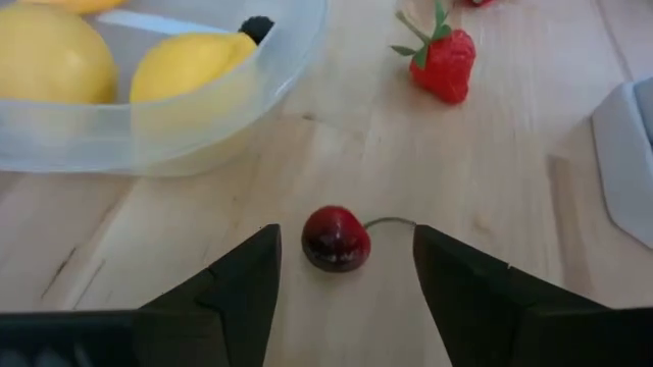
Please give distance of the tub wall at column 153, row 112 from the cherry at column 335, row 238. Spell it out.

seven centimetres

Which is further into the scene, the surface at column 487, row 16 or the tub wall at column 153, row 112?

the surface at column 487, row 16

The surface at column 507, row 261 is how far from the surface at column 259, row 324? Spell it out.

ten centimetres

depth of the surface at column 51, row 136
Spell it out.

nine centimetres

